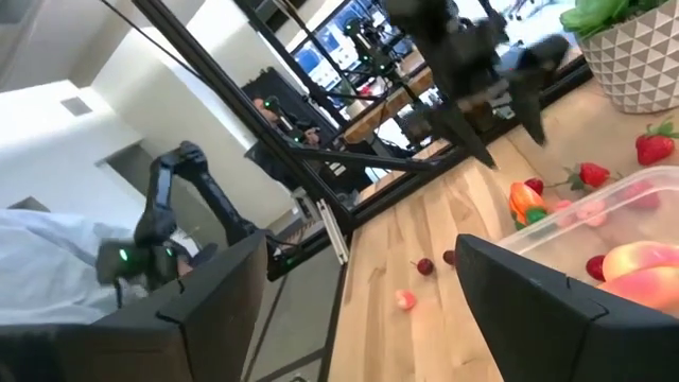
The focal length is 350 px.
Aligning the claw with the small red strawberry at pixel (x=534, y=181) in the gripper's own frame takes 25.7 centimetres right and 9.5 centimetres down.
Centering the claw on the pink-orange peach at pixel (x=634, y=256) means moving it 22.1 centimetres right and 8.4 centimetres down.
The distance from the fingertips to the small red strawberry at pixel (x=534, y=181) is 44.2 centimetres.
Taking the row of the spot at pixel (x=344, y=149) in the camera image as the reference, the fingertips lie below it.
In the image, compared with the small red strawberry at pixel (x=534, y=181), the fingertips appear lower.
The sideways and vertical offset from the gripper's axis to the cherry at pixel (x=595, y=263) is 23.2 centimetres right and 12.0 centimetres down.
